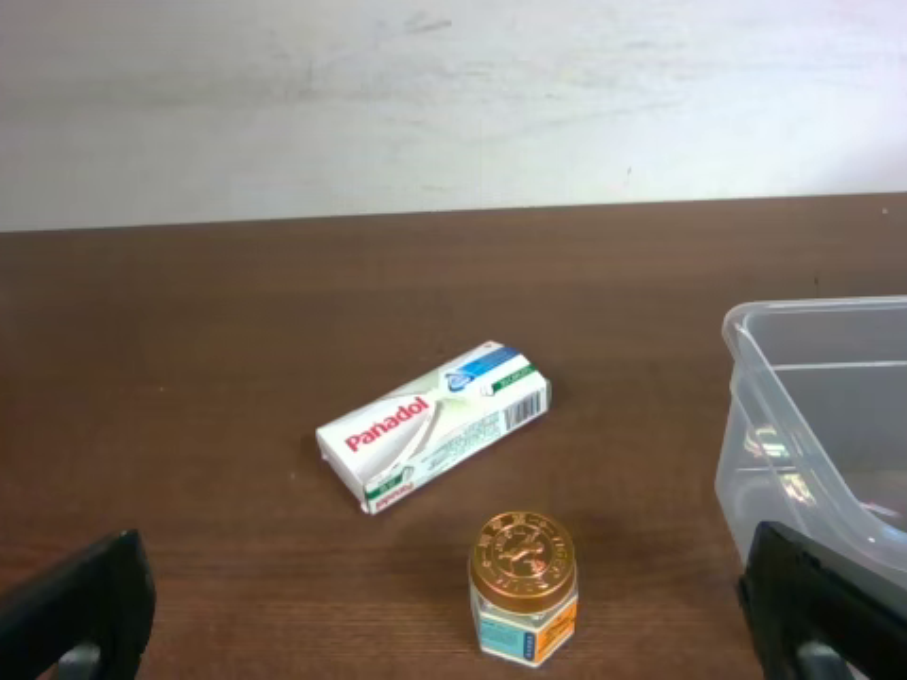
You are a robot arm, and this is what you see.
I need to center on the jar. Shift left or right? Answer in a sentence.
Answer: For alignment with the jar, the direction of travel is right.
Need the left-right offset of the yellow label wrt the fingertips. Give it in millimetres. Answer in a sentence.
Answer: With respect to the gripper tips, the lateral displacement of the yellow label is 40 millimeters to the right.
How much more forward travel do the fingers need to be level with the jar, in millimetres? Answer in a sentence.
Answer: The approach-axis offset between the TCP and the jar is 95 millimeters.
